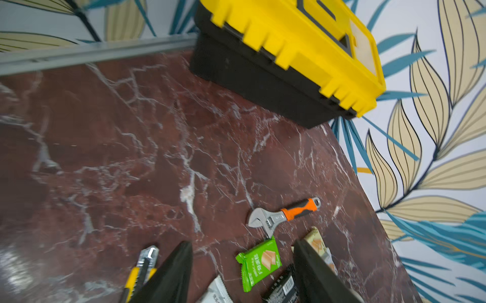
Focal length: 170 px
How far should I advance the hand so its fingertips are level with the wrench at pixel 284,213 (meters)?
0.185m

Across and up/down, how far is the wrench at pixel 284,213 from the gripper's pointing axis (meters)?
0.082m right / 0.167m down

